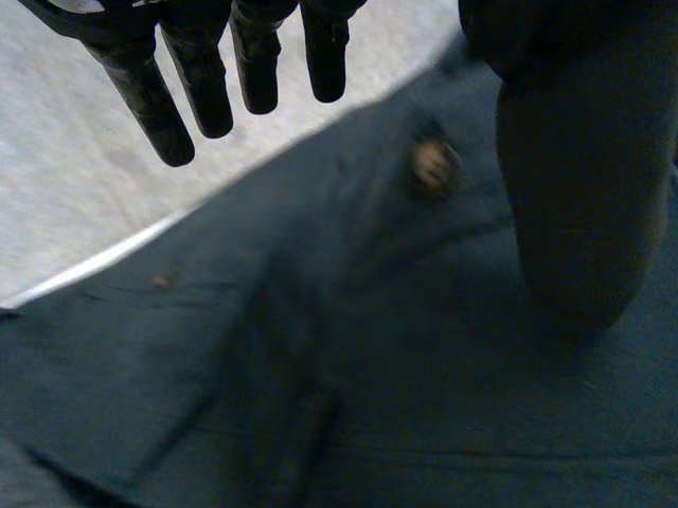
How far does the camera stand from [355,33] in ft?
2.58

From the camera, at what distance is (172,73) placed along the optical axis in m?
0.63

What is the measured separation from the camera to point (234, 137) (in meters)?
0.71

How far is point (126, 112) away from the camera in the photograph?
1.975ft
